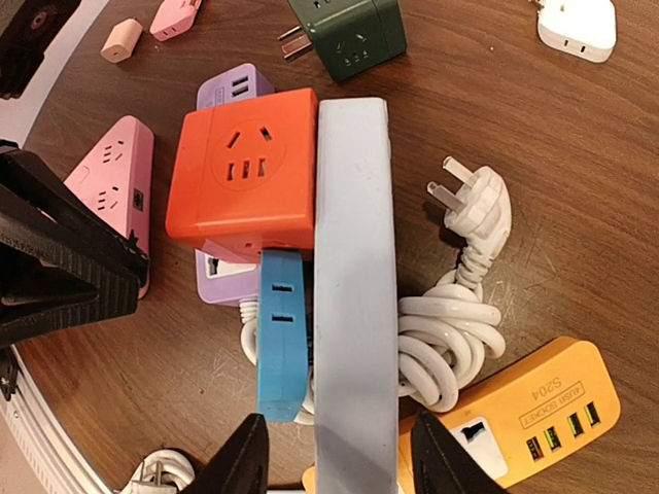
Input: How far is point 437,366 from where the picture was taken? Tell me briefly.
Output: Roughly 0.134 m.
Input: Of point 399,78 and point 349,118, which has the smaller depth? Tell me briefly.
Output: That would be point 349,118.
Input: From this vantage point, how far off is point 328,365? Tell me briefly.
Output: The depth is 0.106 m.
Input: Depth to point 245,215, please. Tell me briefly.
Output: It's 0.118 m away.
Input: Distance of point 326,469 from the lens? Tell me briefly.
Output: 0.097 m or so.
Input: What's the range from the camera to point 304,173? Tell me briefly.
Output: Depth: 0.118 m.
